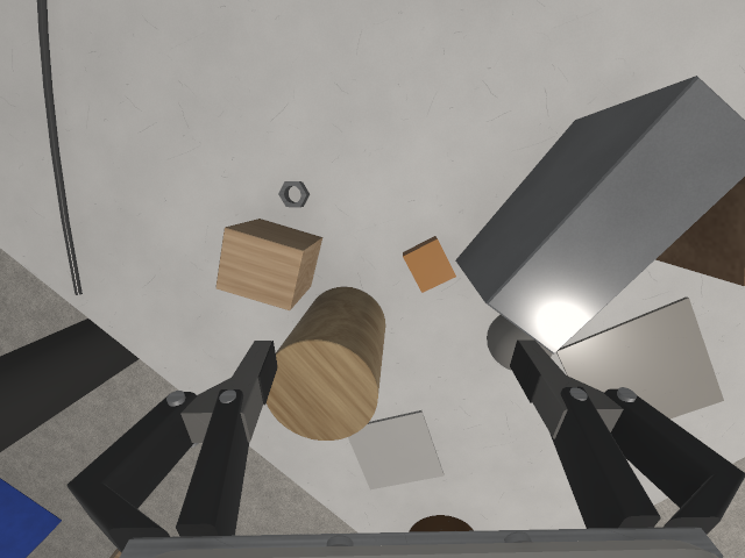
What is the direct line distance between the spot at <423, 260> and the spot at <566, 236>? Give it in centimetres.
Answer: 9
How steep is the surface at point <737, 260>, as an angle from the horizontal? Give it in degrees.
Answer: 90
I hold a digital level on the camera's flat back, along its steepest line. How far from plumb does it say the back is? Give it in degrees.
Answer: 73
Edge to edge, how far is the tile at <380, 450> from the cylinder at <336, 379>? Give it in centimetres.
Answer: 6
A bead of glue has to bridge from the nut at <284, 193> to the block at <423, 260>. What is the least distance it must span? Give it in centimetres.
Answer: 7
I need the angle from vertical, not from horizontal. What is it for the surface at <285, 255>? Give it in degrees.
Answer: 90
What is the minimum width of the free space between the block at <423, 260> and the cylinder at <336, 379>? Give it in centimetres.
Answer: 3
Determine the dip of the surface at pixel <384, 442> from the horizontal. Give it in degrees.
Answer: 0
